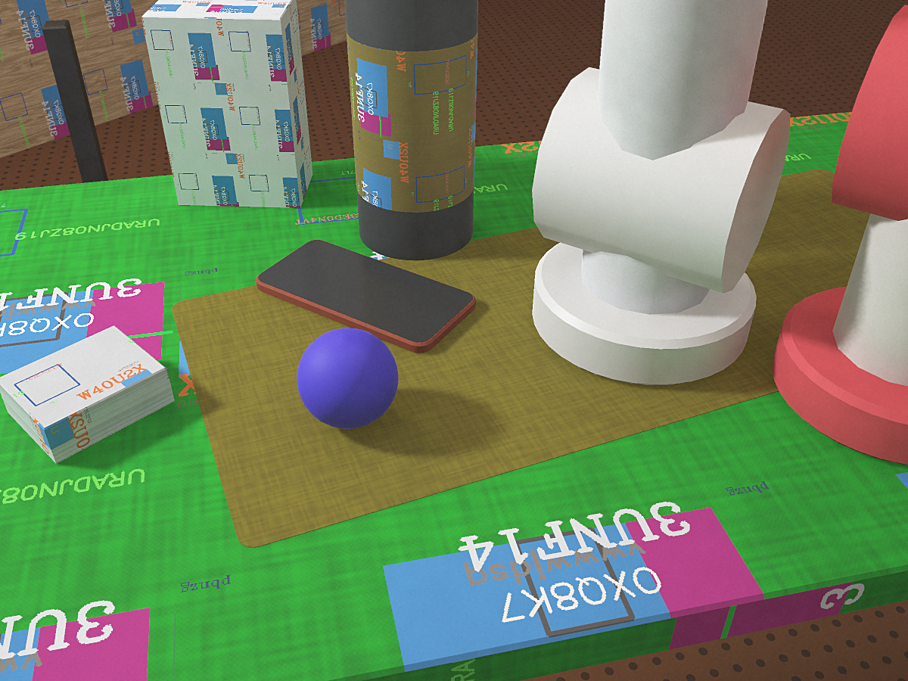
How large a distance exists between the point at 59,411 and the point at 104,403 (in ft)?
0.075

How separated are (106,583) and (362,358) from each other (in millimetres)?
167

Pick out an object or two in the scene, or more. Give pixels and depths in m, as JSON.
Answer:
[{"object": "box", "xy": [231, 101], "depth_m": 0.671}]

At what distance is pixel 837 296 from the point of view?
0.564 meters

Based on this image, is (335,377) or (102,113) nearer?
(335,377)

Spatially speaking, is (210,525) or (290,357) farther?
(290,357)

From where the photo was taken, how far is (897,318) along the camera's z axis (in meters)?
0.478

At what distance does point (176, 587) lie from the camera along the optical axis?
42.6 centimetres

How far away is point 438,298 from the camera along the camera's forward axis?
607 millimetres

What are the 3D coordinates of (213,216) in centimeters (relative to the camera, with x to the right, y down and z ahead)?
(-19.0, -9.8, 71.2)

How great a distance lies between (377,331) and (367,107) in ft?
0.500

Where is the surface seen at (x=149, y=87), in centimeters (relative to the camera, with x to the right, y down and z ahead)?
(-109.8, -91.3, 323.9)

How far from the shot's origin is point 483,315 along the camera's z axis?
23.87 inches

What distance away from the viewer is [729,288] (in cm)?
52.6

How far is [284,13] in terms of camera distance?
0.645m

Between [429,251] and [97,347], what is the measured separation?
0.241 metres

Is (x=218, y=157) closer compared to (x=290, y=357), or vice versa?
(x=290, y=357)

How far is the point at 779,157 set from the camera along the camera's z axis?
0.528 m
